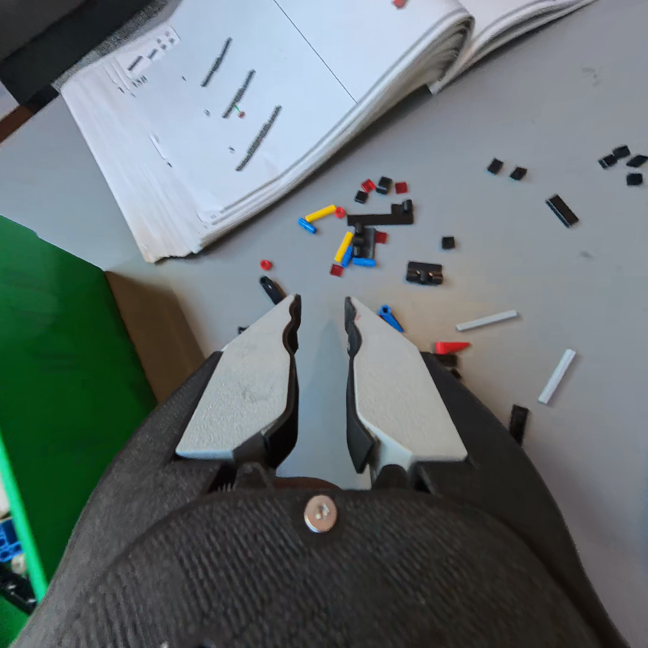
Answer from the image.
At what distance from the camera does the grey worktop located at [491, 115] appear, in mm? 205 millimetres
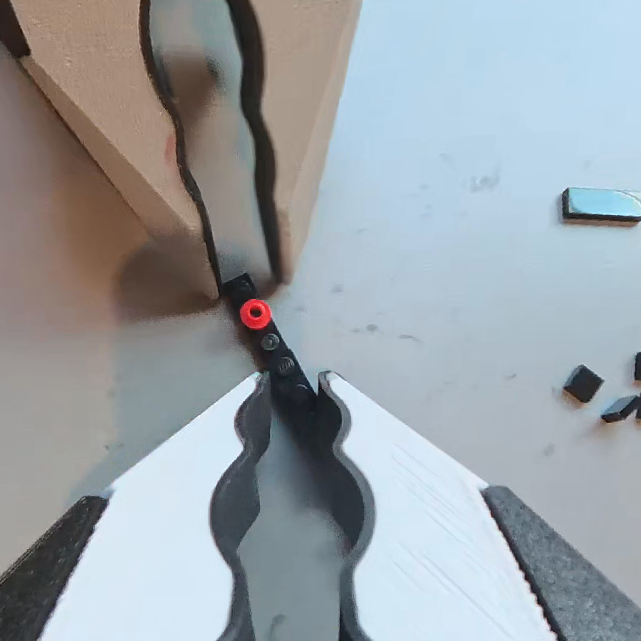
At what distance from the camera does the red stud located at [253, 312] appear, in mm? 156 millimetres
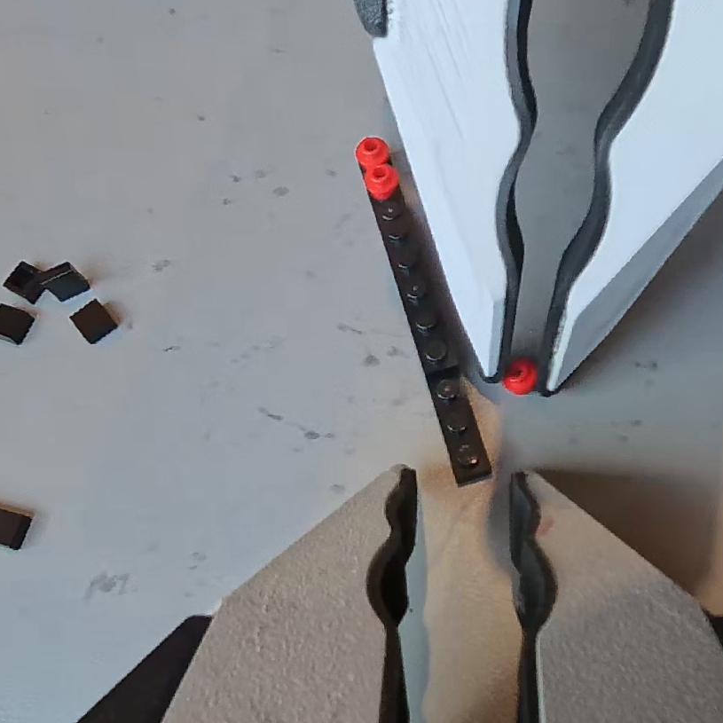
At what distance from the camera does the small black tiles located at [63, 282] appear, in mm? 193 millimetres
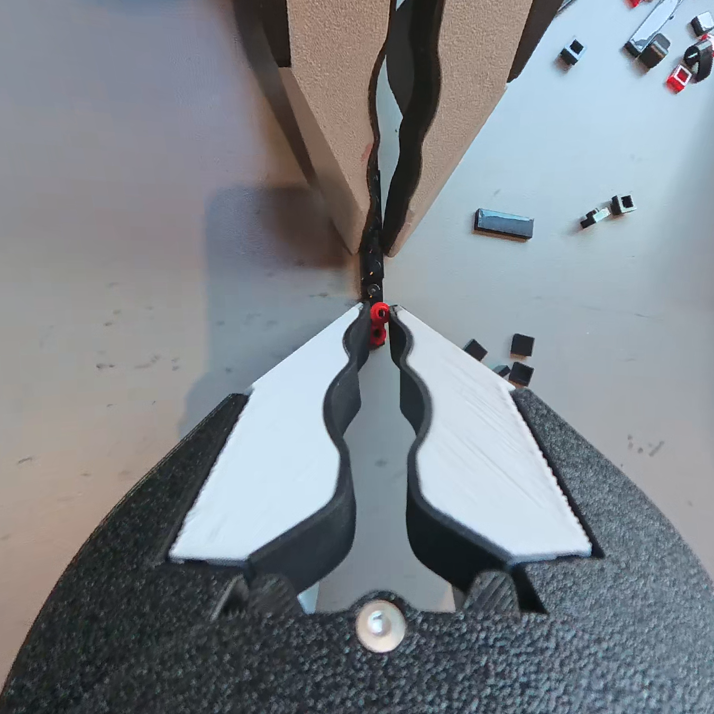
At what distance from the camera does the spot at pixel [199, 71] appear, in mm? 155 millimetres
